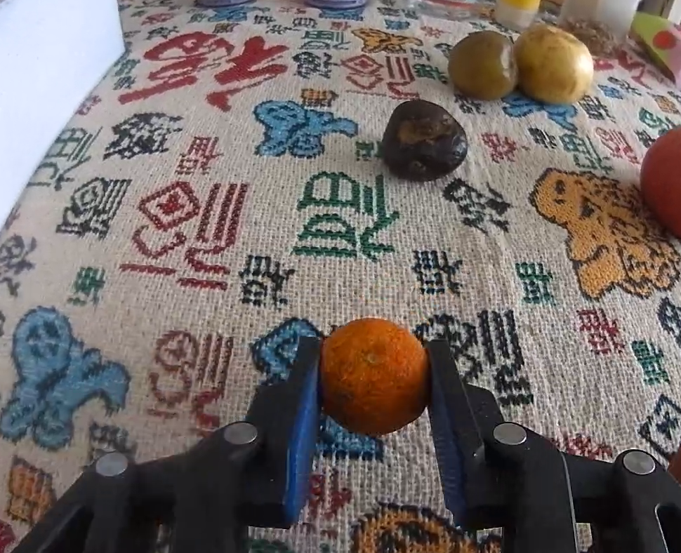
| camera depth of point [92, 64] | 24.2cm |
| camera depth of point [171, 283] | 16.1cm |
| camera depth of the yellow fruit at [554, 64] | 23.4cm |
| camera depth of the dark wrinkled fruit at [424, 141] | 18.8cm |
| camera depth of point [382, 345] | 9.9cm |
| camera depth of the patterned tablecloth at [208, 225] | 18.0cm |
| distance camera to the green fruit at [482, 64] | 23.5cm |
| distance camera to the small orange tangerine at [375, 376] | 9.5cm |
